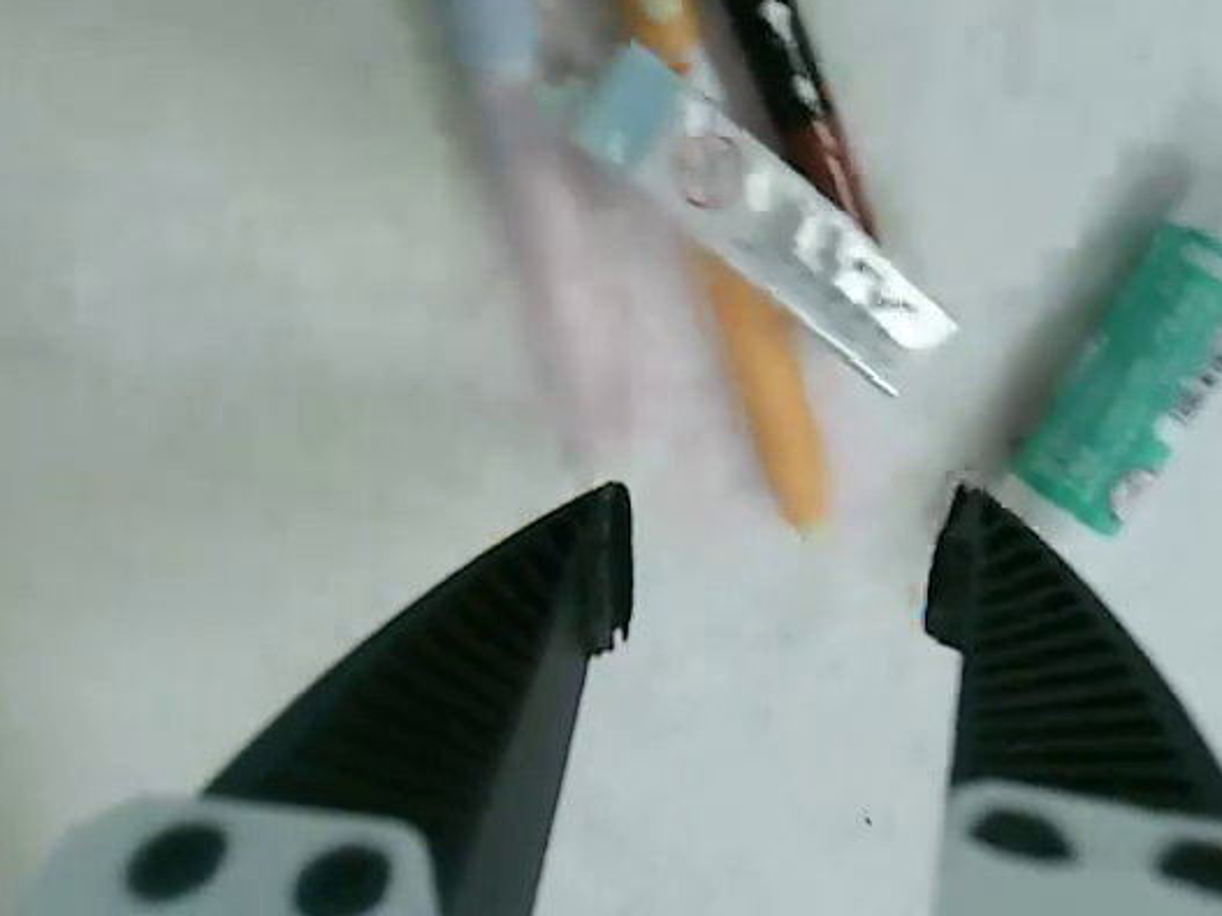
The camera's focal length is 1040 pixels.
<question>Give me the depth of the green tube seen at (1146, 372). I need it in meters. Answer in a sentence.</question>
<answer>Seen from the camera, the green tube seen at (1146, 372) lies at a depth of 0.165m.</answer>
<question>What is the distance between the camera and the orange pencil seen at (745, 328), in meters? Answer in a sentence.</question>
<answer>The orange pencil seen at (745, 328) lies at roughly 0.168m from the camera.</answer>
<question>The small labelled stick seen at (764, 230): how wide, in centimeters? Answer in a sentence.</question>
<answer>The real width of the small labelled stick seen at (764, 230) is roughly 1.6cm.</answer>
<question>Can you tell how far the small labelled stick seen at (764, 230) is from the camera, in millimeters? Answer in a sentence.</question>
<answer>The range from the camera to the small labelled stick seen at (764, 230) is 148mm.</answer>
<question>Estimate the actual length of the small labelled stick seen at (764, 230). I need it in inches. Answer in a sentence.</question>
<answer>The span of the small labelled stick seen at (764, 230) along its longest direction is 2.5in.</answer>
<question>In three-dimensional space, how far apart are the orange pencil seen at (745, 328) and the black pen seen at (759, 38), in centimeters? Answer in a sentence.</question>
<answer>A straight line from the orange pencil seen at (745, 328) to the black pen seen at (759, 38) would be 4.5cm long.</answer>
